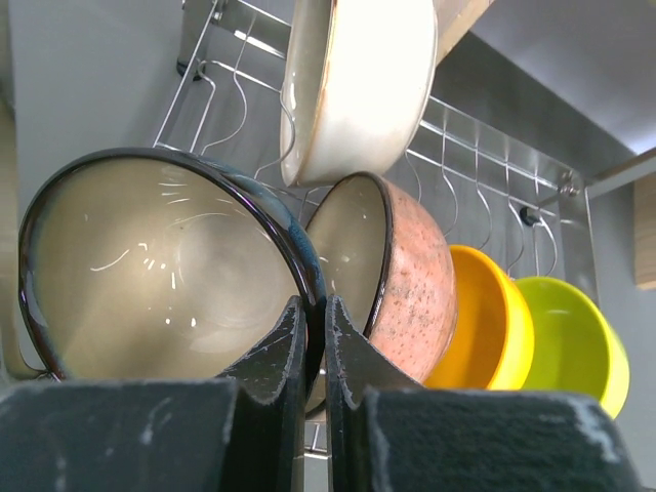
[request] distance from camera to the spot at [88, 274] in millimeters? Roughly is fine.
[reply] I'd estimate 168 mm.
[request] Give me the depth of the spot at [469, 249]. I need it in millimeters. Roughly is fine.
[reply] The depth is 237 mm.
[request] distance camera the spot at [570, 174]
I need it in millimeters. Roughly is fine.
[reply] 385 mm, roughly.
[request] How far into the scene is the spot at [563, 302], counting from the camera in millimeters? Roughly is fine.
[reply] 262 mm.
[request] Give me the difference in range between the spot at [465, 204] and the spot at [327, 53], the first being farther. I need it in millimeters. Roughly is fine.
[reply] Roughly 242 mm.
